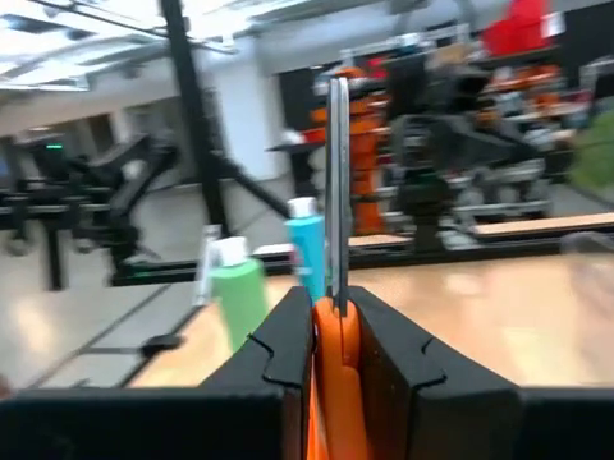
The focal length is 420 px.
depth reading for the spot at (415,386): 0.061 m
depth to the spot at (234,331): 0.410 m
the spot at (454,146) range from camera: 0.455 m
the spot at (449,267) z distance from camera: 0.666 m
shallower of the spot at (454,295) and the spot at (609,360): The spot at (609,360)
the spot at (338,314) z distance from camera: 0.089 m
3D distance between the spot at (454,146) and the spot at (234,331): 0.305 m
